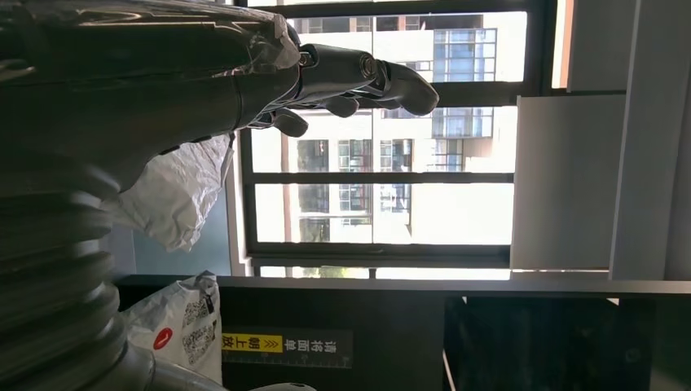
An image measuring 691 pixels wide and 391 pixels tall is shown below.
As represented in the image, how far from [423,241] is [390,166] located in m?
0.479

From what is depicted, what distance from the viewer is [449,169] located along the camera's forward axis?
2001mm

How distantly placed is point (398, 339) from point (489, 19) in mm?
2016

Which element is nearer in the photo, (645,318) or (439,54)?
(645,318)

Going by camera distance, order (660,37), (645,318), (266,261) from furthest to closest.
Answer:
(266,261) → (660,37) → (645,318)

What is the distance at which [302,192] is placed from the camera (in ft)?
7.038

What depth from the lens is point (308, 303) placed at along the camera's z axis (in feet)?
1.253

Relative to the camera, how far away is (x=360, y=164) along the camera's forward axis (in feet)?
6.810

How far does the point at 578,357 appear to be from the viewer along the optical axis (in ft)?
1.156

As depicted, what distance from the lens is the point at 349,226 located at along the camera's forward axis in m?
2.126

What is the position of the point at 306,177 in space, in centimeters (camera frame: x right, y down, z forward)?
(-22.9, -11.7, 210.3)

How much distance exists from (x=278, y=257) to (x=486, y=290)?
186.7 centimetres

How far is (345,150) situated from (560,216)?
118.4 centimetres

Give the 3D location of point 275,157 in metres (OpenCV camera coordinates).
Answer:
(-0.414, -0.239, 2.106)

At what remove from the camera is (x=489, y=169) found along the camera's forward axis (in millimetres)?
1963

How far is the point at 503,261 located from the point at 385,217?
2.327 feet

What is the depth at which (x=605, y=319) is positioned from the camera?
34.8cm

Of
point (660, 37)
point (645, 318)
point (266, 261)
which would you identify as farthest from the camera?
point (266, 261)

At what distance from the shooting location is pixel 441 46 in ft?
6.410

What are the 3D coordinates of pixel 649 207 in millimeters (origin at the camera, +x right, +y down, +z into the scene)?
(1336, 42, 1531)

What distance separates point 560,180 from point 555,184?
0.099 ft

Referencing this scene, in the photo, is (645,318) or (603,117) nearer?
(645,318)

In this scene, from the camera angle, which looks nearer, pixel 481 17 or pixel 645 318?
pixel 645 318
